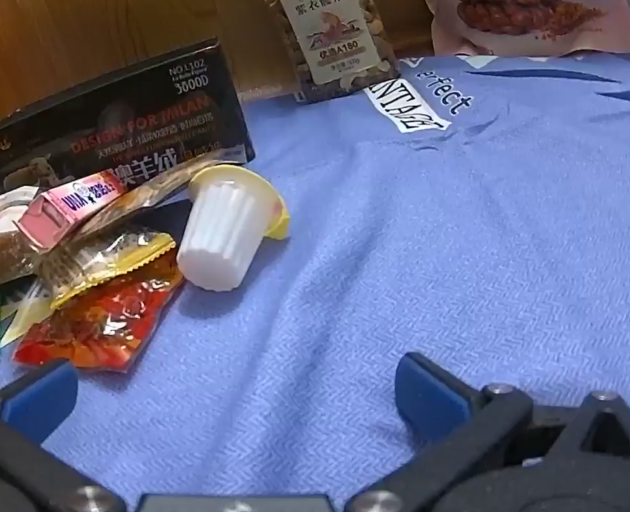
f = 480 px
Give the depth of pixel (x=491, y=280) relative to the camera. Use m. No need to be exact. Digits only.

0.18

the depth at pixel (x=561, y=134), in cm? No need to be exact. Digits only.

25

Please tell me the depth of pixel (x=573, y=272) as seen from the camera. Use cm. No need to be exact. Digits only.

17

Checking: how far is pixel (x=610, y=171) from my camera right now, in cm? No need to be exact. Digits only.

21

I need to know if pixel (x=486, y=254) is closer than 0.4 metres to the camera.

yes

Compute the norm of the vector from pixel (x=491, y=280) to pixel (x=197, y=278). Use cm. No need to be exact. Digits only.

12

